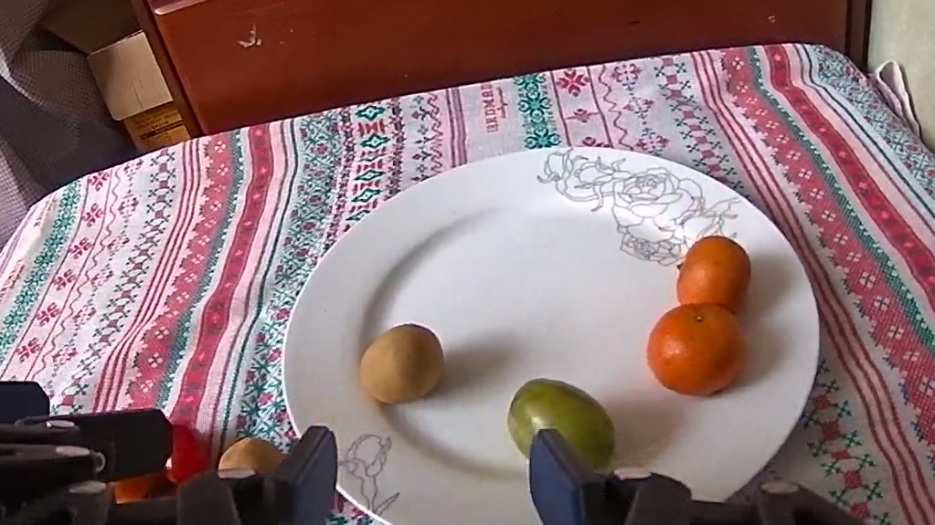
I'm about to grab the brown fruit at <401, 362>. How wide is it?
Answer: 3.2 centimeters
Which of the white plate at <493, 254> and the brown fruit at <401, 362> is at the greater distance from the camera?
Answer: the white plate
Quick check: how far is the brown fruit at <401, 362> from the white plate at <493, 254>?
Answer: 8.4 centimeters
